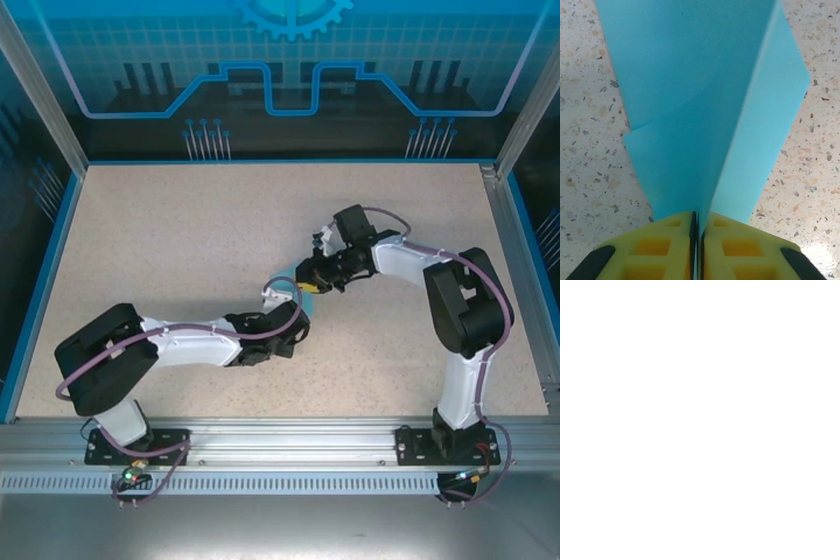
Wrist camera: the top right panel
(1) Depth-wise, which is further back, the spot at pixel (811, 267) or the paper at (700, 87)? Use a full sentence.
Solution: In terms of distance to the camera, between the spot at pixel (811, 267) and the paper at (700, 87) the larger belongs to the paper at (700, 87).
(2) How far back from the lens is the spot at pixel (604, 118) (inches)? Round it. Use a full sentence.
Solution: The spot at pixel (604, 118) is at a depth of 4 inches.
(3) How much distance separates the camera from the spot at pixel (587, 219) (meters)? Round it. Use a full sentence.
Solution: The spot at pixel (587, 219) is at a depth of 0.10 meters.
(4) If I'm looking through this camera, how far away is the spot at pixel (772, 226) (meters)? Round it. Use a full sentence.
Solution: Measured from the camera, the spot at pixel (772, 226) is 0.11 meters away.
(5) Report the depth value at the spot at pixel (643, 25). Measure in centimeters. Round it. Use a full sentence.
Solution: The range from the camera to the spot at pixel (643, 25) is 12 centimeters.
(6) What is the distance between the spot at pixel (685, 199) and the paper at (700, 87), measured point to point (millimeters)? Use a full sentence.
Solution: Taking depth into account, the spot at pixel (685, 199) and the paper at (700, 87) are 55 millimeters apart.
